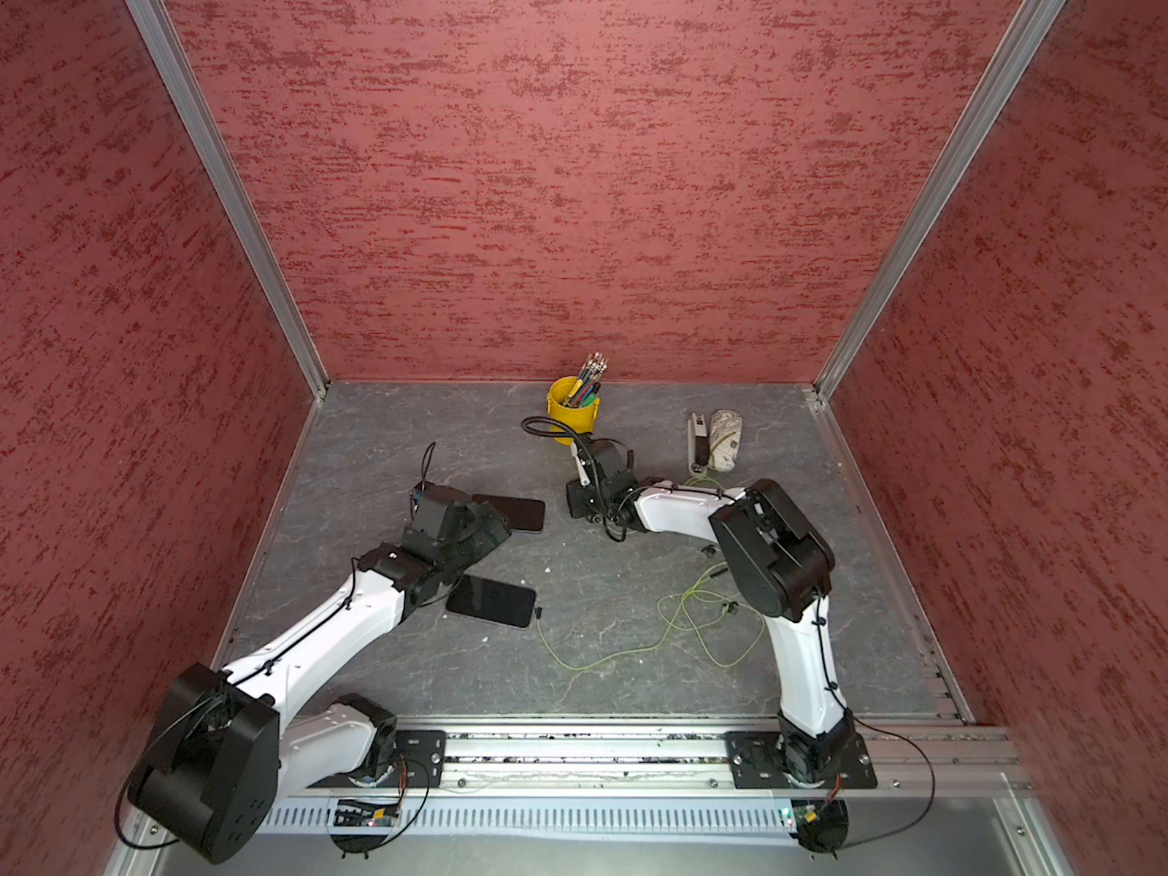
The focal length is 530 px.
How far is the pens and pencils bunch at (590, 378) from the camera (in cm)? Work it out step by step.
Edge pixels: (578, 405), (601, 352)
Real size ≈ 11.5 cm
Size in pixels = √((601 − 578)² + (405 − 352)²) = 58 px
Depth = focal length × real size ÷ size in pixels = 530 × 11.5 ÷ 58 = 105.1 cm
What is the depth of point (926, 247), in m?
0.955
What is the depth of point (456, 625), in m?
0.886
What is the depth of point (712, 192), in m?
0.912
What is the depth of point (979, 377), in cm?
83.6
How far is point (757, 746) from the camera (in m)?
0.754
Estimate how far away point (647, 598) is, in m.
0.915
